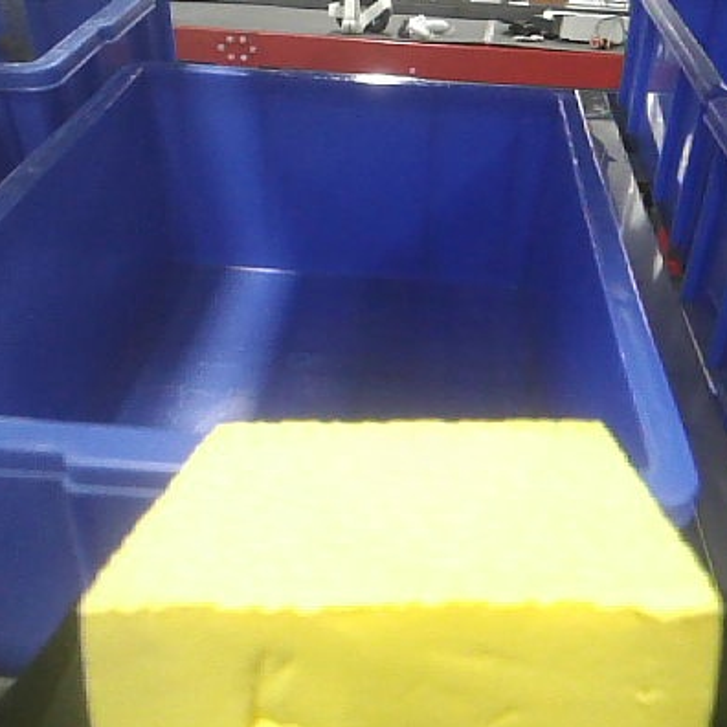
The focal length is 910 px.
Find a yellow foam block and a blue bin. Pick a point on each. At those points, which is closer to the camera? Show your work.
Yellow foam block: pixel (390, 650), depth ≈ 7.6 cm
Blue bin: pixel (235, 243), depth ≈ 79.3 cm
Depths: 7.6 < 79.3
Closer to the camera: yellow foam block
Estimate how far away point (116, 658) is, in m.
0.08
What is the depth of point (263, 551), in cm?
8.2
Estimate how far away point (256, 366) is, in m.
0.69
